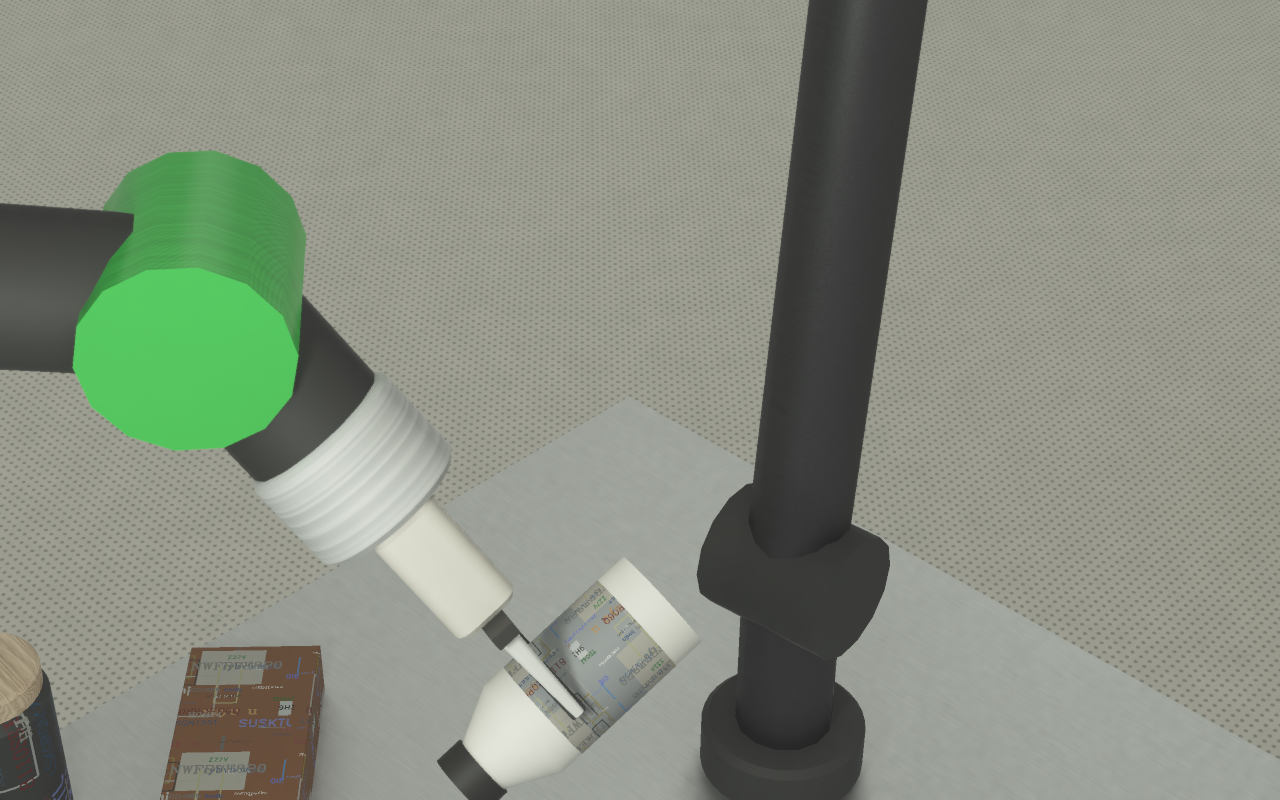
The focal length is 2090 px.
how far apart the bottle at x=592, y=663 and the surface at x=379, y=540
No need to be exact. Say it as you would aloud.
Eleven centimetres
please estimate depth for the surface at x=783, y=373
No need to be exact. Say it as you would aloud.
One hundred five centimetres
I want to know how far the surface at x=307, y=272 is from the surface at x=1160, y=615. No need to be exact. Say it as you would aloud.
One hundred forty-six centimetres
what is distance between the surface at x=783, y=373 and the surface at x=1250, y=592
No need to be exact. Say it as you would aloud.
One hundred eighty-four centimetres
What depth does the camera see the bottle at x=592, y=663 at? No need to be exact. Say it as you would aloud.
Eighty-six centimetres
